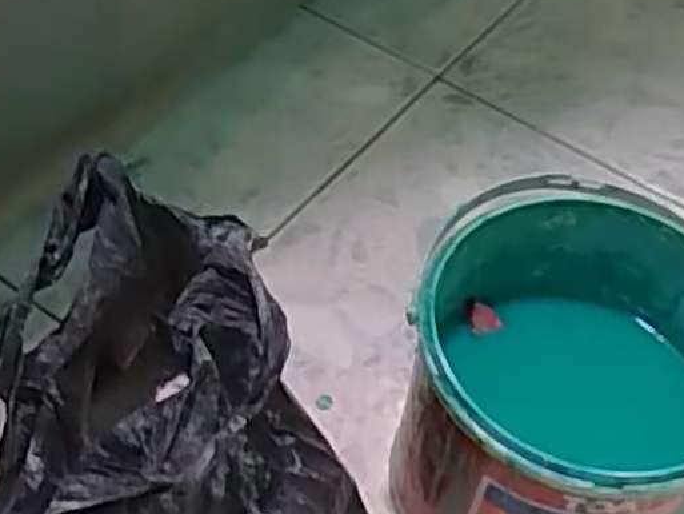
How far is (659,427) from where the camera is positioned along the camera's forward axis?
59.5cm

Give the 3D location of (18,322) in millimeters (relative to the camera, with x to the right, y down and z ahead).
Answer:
(-162, 33, 486)

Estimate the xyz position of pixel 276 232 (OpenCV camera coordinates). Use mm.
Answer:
(-53, -19, 798)

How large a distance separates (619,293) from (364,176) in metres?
0.28

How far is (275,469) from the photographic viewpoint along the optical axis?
1.796 feet

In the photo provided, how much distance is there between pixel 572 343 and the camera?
613 millimetres

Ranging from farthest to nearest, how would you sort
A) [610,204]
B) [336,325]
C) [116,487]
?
[336,325], [610,204], [116,487]

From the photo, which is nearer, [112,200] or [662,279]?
[112,200]

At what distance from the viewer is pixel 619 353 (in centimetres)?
60.7

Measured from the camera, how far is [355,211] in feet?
2.62

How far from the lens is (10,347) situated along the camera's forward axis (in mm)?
489

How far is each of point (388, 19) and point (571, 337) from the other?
0.46 meters

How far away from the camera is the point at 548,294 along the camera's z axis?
2.079 feet

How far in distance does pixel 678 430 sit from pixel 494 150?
0.33m

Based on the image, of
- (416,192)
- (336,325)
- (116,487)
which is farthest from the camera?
(416,192)

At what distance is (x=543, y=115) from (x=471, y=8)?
15.6cm

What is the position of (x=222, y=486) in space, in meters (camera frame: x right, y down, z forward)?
(-0.063, 0.121, 0.506)

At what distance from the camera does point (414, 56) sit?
943 millimetres

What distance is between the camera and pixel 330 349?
712 mm

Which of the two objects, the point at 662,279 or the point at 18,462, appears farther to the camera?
the point at 662,279

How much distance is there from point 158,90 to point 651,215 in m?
0.37

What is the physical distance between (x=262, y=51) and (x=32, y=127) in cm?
28.1

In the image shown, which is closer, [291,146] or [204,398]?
[204,398]
